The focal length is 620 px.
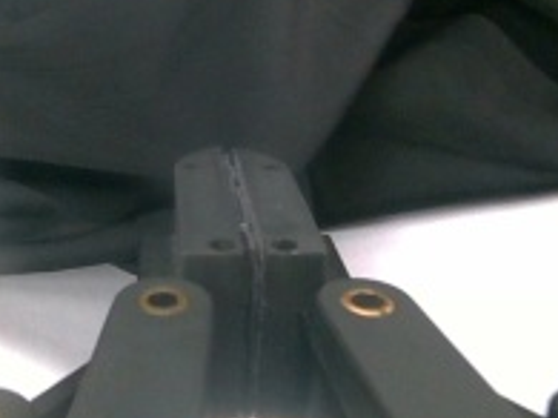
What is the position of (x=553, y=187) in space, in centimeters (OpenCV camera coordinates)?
(7.7, -0.7, 19.3)

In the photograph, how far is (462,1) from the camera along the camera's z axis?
0.22 metres

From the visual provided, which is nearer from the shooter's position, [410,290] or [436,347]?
[436,347]

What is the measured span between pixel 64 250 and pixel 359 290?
0.343ft

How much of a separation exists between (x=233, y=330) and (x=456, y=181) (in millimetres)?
124

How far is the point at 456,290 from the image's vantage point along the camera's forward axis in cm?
17.5

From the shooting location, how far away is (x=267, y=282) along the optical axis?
80mm

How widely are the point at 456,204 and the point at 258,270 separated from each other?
124 mm

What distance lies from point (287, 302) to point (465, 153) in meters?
0.12

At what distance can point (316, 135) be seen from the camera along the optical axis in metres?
0.15

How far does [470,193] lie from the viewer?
0.19m

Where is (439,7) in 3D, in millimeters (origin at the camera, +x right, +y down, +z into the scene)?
(53, -68, 216)

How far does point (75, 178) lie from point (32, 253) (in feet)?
0.08

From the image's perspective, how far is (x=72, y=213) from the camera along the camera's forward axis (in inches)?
6.19

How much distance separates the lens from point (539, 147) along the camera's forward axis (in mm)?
195

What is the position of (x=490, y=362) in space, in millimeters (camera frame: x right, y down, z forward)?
(50, 37, 165)

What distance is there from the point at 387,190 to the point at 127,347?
0.426 ft

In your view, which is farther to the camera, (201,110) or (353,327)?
(201,110)

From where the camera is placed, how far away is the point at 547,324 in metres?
0.17

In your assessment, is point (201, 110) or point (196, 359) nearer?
point (196, 359)

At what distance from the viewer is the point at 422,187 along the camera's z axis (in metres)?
0.19
